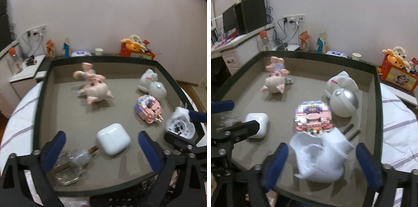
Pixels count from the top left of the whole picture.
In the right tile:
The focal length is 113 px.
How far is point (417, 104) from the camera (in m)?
0.655
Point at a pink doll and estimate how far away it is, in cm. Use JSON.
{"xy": [275, 80], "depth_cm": 18.6}
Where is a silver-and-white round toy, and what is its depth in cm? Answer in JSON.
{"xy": [344, 102], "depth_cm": 15.2}
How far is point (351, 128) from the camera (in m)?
0.173
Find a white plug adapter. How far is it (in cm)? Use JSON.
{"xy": [321, 155], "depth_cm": 9.6}
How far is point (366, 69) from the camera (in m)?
0.199
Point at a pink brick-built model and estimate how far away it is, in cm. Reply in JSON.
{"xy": [313, 116], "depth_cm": 15.4}
